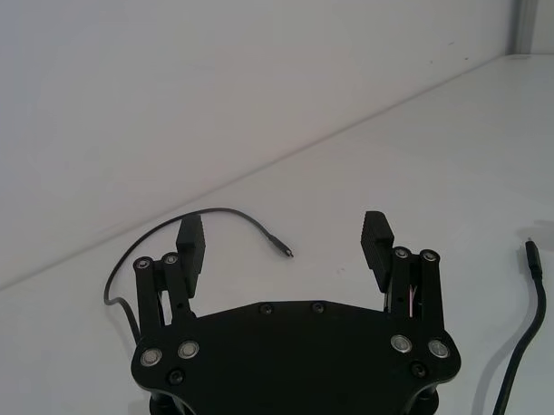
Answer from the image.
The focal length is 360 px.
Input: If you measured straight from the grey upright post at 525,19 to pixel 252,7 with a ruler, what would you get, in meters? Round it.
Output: About 0.64 m.
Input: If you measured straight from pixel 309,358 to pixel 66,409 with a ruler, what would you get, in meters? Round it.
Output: About 0.29 m.
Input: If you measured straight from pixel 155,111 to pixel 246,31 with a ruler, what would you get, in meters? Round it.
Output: About 0.17 m.
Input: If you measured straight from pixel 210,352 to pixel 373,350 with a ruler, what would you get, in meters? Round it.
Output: About 0.05 m.
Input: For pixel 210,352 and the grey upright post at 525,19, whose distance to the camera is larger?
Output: The grey upright post at 525,19.
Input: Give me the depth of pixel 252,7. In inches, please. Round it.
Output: About 19 in.
